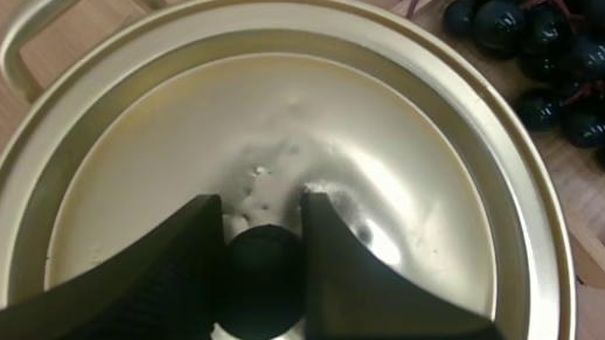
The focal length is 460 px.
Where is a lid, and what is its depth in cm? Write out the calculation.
Position in the image: (250, 97)
Edges: (13, 139), (559, 210)
Span in pixels = √((559 - 13)² + (210 - 139)²) = 551 px
True span ≈ 16.0 cm
Depth = focal length × true span / span in pixels = 460 × 16.0 / 551 = 13.4 cm
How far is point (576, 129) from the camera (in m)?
0.20
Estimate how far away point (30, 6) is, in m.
0.13
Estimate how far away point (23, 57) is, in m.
0.21
